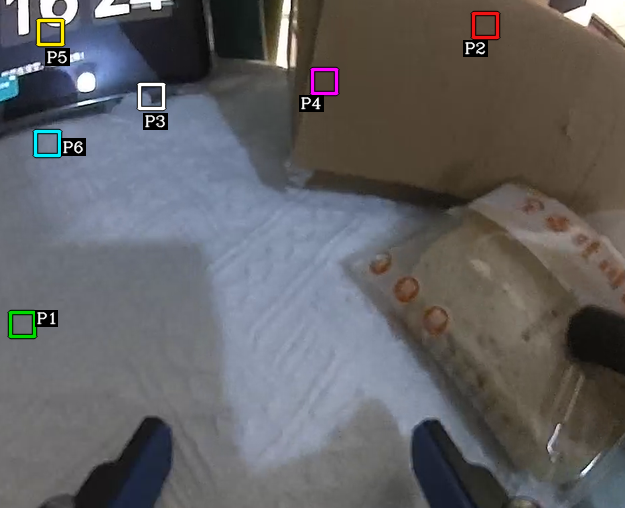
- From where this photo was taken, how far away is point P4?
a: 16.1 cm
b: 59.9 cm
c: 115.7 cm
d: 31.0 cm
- a
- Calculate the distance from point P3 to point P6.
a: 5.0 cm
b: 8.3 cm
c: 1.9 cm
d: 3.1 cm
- b
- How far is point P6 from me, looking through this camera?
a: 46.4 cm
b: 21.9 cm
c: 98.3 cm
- b
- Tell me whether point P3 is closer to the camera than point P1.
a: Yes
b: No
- b
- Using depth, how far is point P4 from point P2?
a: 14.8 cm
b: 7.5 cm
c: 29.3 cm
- b
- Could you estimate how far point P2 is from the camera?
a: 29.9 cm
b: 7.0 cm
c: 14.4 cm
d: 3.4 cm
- c
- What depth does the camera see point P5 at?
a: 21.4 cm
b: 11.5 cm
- a
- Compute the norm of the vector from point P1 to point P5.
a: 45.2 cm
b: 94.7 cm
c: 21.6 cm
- c
